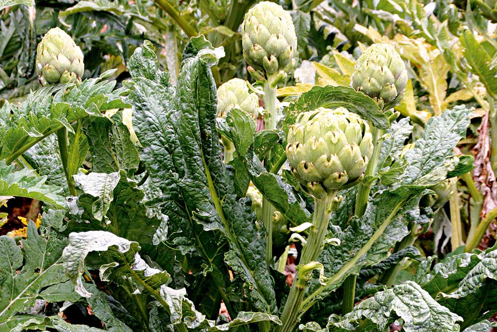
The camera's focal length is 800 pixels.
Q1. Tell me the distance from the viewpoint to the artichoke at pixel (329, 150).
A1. 37.1 inches

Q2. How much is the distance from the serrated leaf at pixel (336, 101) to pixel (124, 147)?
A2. 11.5 inches

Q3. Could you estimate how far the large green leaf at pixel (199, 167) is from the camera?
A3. 41.0 inches

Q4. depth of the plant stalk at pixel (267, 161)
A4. 45.8 inches

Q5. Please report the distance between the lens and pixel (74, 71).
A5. 45.4 inches

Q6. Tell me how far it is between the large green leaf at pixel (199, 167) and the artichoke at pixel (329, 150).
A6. 7.4 inches

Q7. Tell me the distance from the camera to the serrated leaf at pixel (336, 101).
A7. 43.0 inches

